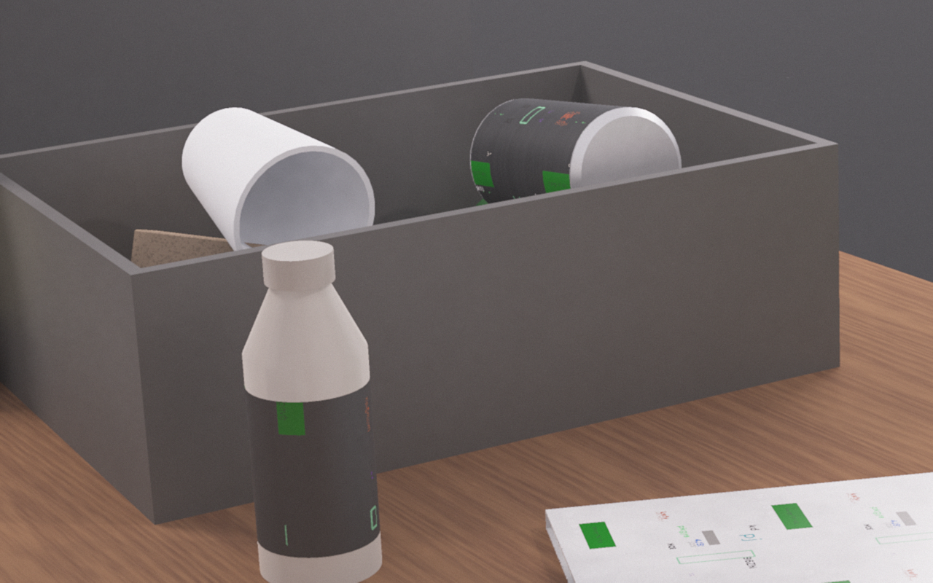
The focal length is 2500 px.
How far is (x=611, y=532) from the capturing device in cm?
108.5

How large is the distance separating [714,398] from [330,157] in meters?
0.23

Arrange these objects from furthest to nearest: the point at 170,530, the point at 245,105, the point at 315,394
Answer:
the point at 245,105, the point at 170,530, the point at 315,394

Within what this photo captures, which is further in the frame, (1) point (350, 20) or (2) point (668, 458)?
(1) point (350, 20)

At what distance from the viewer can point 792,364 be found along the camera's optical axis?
4.233 feet

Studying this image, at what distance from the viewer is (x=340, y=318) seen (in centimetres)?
104.8

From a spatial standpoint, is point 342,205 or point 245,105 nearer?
point 342,205

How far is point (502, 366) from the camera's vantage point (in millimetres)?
1210

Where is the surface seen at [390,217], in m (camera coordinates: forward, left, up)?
(1.450, 0.044, 0.043)

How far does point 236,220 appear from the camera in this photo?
1217 mm

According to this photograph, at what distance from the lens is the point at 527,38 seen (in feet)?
19.27

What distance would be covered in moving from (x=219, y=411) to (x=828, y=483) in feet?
0.92

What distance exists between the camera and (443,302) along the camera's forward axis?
3.893 ft

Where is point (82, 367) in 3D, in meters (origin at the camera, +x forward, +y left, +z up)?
(1.205, 0.185, -0.037)

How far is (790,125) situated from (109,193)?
3665 millimetres

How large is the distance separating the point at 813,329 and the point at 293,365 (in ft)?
1.17

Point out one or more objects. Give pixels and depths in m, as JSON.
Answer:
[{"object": "cup", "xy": [283, 191], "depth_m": 1.312}, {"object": "bottle", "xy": [310, 425], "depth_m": 1.044}]

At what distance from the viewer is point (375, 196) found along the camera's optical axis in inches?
56.76
